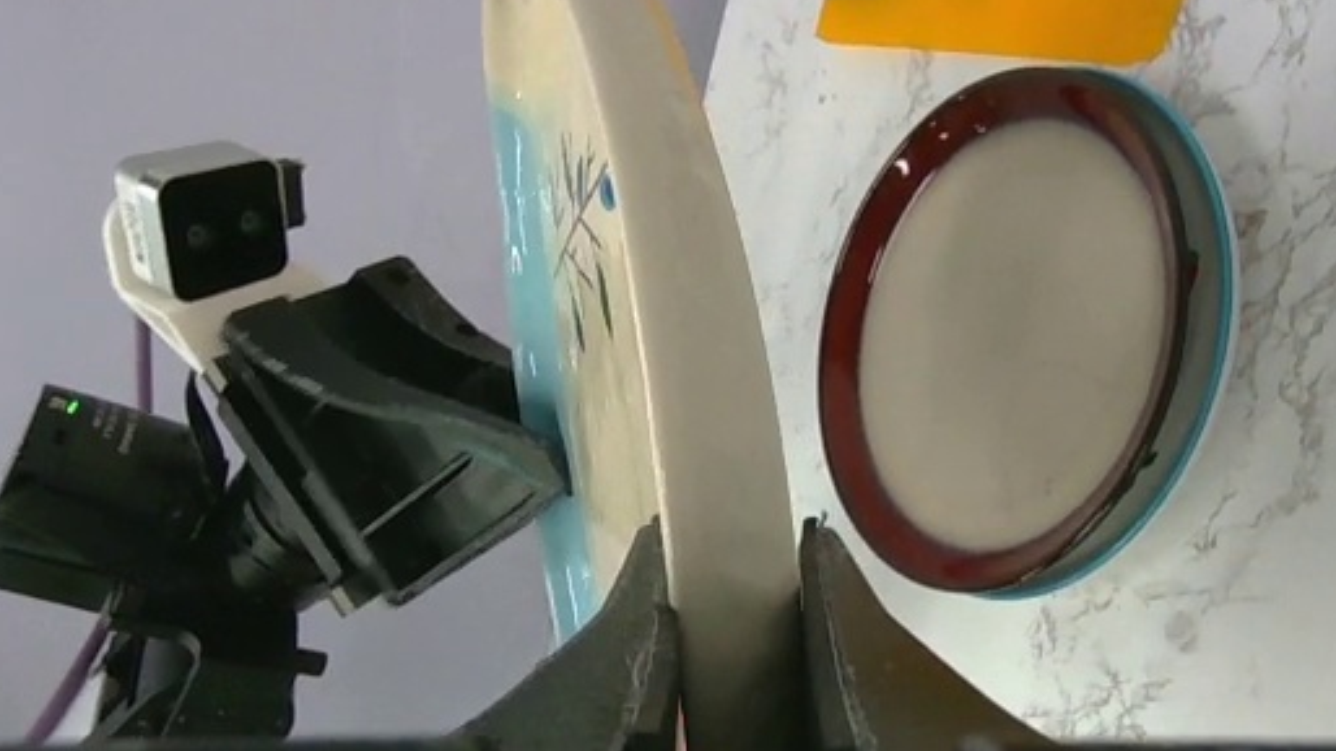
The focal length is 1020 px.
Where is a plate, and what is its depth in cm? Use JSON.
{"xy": [1027, 336], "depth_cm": 39.3}
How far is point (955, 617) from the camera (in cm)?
42.9
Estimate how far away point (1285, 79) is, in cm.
32.4
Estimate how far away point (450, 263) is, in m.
0.738
